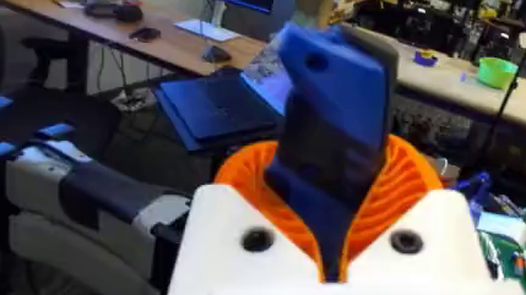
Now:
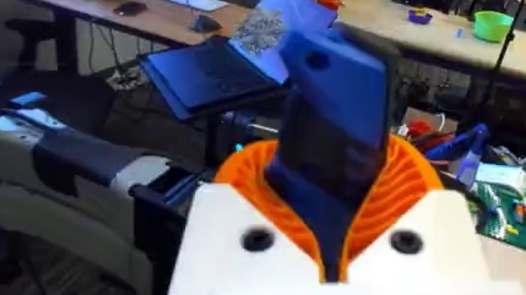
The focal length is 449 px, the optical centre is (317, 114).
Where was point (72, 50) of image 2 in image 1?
[83, 70]
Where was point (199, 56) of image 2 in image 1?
[210, 87]
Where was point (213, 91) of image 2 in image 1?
[223, 124]
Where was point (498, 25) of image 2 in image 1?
[502, 72]
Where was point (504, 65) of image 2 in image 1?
[506, 111]
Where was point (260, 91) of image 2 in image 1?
[269, 126]
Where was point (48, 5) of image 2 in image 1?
[65, 26]
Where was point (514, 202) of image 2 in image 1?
[514, 254]
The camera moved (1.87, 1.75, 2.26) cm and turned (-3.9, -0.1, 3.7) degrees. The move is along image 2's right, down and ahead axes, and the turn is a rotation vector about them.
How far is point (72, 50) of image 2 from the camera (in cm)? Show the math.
In image 1: (83, 70)
Lens distortion: small
Without the rotation = (83, 70) rotated by (3.9, 0.1, -3.7) degrees = (79, 54)
Shift in x = 79 − 72 = 7 px, too small to triangulate
Depth by eye ≈ 213.3 cm
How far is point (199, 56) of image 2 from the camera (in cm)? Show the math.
In image 1: (210, 87)
Lens distortion: small
Without the rotation = (210, 87) rotated by (3.9, 0.1, -3.7) degrees = (208, 63)
Shift in x = 208 − 199 = 9 px, too small to triangulate
Depth by eye ≈ 119.2 cm
